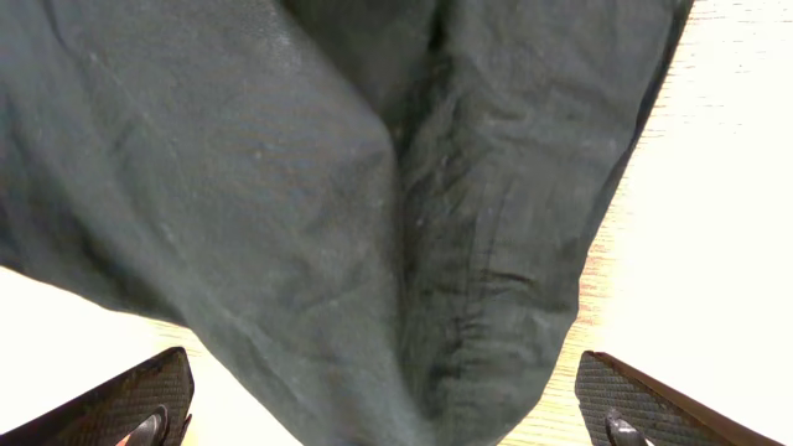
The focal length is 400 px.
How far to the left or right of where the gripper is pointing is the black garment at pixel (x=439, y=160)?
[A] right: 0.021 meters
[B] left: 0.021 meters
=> [A] right: 0.021 meters
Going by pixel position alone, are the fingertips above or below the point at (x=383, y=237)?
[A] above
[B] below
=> [B] below
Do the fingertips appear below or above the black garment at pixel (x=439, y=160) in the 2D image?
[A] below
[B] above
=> [A] below
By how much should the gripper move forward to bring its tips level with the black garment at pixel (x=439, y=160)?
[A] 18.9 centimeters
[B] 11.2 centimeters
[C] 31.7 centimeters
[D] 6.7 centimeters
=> [B] 11.2 centimeters
